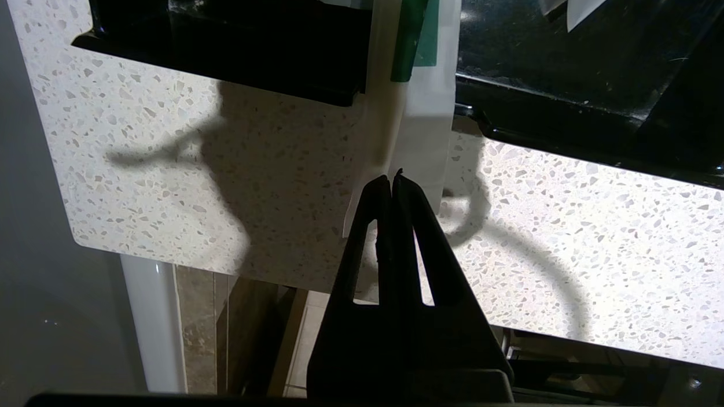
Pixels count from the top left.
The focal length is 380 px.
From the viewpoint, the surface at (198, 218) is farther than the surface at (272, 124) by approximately three centimetres.
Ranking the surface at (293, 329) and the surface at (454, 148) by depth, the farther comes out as the surface at (293, 329).
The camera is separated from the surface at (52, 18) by fifteen centimetres.
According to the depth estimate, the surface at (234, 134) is eighteen centimetres from the camera.
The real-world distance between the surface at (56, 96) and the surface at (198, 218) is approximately eight centimetres.
